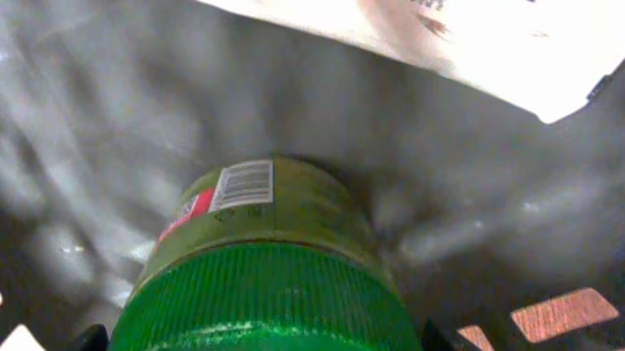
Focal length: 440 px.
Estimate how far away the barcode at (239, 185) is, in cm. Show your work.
Actual size ≈ 1.5 cm
Opposite edges: (216, 189), (272, 180)
Size in pixels = √((272 − 216)² + (189 − 180)²) = 57 px
Distance from the camera = focal length × actual size / size in pixels = 440 × 1.5 / 57 = 11.6 cm
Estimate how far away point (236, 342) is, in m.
0.065
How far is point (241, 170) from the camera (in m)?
0.129
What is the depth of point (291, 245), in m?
0.084
